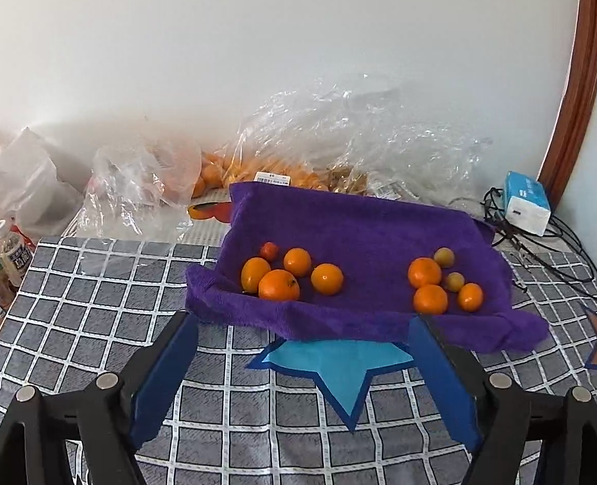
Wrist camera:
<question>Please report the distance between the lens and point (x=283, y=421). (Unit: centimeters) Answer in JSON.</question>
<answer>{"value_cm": 23.3}</answer>
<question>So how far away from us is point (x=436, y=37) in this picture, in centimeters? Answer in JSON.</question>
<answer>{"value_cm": 43.1}</answer>
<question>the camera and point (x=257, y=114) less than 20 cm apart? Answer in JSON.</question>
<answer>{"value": false}</answer>
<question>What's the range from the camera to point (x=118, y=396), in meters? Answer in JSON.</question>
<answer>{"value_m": 0.065}</answer>
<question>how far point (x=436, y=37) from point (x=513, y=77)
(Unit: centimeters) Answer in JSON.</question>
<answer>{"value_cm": 19.3}</answer>
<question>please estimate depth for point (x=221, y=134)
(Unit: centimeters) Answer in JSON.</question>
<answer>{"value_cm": 53.2}</answer>
